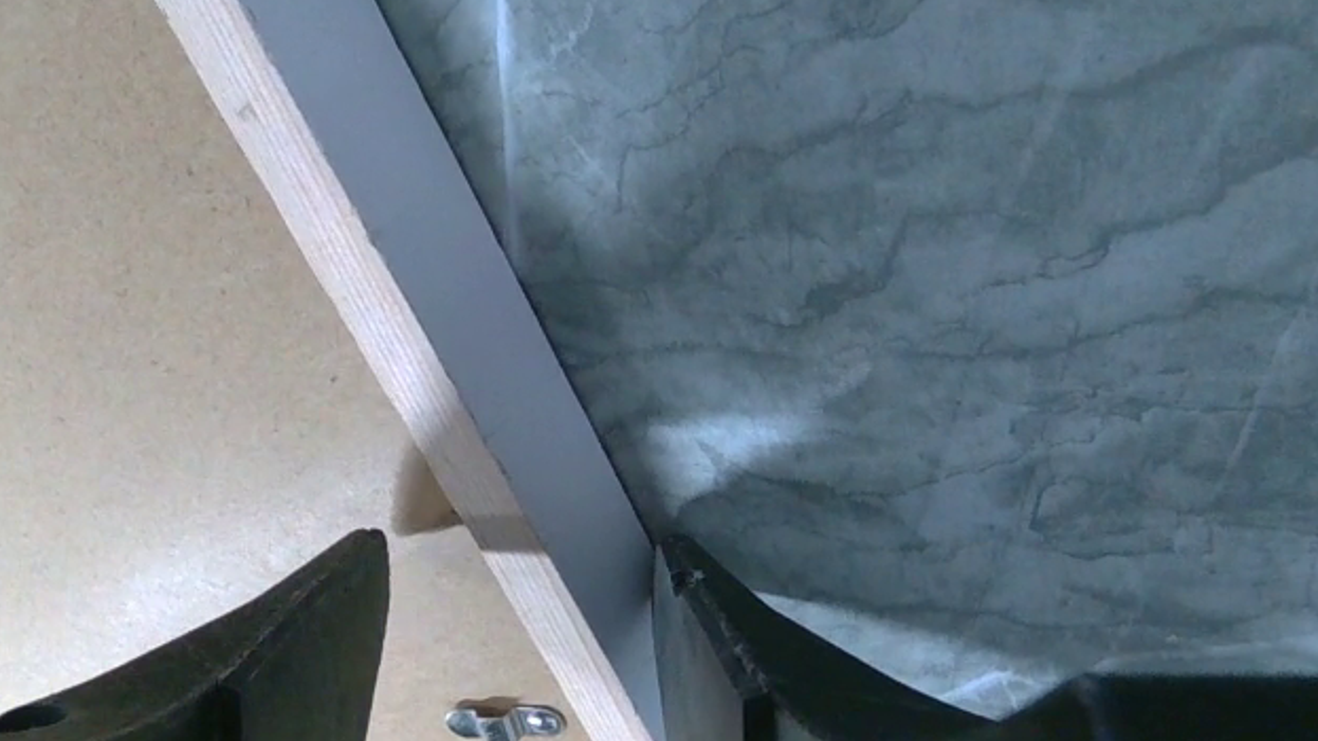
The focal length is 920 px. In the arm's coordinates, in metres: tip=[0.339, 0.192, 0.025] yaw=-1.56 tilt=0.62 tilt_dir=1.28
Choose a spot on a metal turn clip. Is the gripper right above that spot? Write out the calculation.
Metal turn clip: pixel (504, 727)
Where the gripper would land: (520, 551)
Offset right in the image ≈ -0.009 m
Offset up in the image ≈ -0.061 m
Image right, in the arm's axes = (cos(yaw), sin(yaw)) = (cos(-1.56), sin(-1.56)) = (0.011, -1.000)
Image up, in the arm's axes = (-sin(yaw), cos(yaw)) = (1.000, 0.011)
Move = offset right × image right + offset up × image up = -0.009 × (0.011, -1.000) + (-0.061) × (1.000, 0.011) = (-0.061, 0.008) m
Goal = tip + move = (0.339, 0.192) + (-0.061, 0.008) = (0.278, 0.200) m
Distance to move = √((-0.061)² + 0.008²) = 0.062 m
Lined up (within 0.02 m)? 0.062 ≥ 0.02, so no
